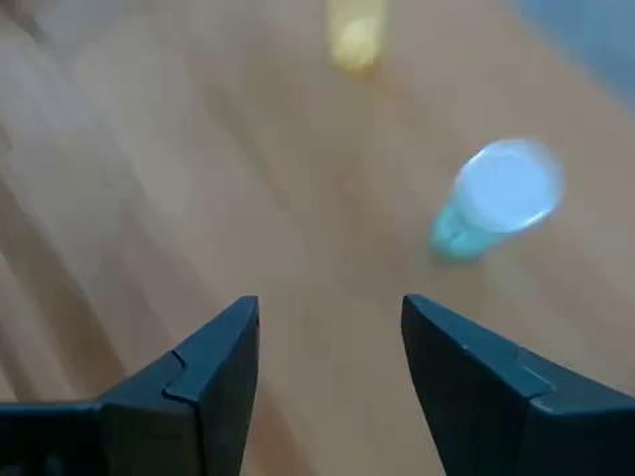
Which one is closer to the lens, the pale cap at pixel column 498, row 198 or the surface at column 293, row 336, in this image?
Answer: the pale cap at pixel column 498, row 198
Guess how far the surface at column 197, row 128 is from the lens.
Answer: 20.9 centimetres
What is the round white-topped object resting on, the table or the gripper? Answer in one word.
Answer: Table
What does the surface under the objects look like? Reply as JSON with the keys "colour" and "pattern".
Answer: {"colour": "light brown", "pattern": "wood grain"}
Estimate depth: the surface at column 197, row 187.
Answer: 20.2 centimetres
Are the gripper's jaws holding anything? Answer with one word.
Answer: No
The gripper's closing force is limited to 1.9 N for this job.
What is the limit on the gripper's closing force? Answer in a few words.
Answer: 1.9 N
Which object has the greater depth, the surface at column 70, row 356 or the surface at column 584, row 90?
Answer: the surface at column 70, row 356
